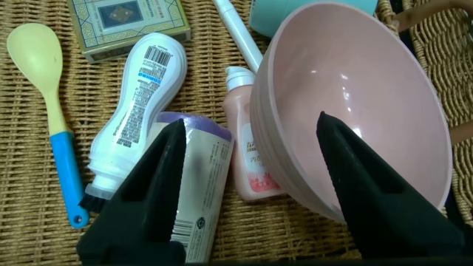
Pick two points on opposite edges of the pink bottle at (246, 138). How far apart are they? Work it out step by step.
Physical size ≈ 11.5 cm
Endpoints: (229, 67), (261, 198)
Size in pixels = sqrt((261 - 229)^2 + (198 - 67)^2) = 135 px
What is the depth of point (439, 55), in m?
0.26
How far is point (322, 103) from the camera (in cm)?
19.8
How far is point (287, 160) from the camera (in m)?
0.12
